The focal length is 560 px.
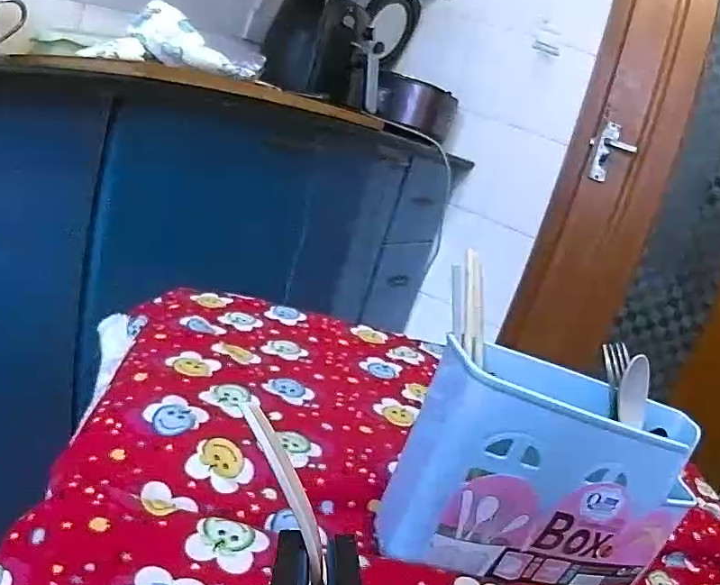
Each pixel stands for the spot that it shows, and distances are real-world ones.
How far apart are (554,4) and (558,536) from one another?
5.340 feet

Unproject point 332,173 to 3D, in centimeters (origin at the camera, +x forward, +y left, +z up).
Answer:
(102.3, 4.9, 22.3)

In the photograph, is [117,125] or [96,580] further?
[117,125]

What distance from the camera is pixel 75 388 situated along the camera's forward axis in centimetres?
65.9

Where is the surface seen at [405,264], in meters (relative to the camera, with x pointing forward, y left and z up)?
(1.555, -0.128, 0.079)

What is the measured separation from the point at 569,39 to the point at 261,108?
1128 mm

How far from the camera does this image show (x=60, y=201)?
54.1cm

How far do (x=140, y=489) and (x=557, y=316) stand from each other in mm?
1462

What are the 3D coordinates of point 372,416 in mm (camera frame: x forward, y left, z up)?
(406, -10, -92)

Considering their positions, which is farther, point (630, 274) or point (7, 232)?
point (630, 274)

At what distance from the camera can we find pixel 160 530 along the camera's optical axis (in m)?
0.23

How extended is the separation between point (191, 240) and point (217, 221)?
0.05m

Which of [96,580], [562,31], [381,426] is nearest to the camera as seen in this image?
[96,580]

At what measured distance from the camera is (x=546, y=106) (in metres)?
1.52

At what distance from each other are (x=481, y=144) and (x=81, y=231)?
50.95 inches

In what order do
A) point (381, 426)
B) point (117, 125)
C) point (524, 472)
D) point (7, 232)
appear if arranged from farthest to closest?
point (117, 125) > point (7, 232) > point (381, 426) > point (524, 472)

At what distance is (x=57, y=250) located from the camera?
1.832 feet

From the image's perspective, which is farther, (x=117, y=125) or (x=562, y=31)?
(x=562, y=31)

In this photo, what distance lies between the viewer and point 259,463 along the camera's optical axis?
31.0cm

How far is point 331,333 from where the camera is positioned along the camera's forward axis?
1.752ft

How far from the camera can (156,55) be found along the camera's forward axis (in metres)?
0.67

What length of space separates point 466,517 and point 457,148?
4.993ft

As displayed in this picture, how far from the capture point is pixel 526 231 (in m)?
1.60
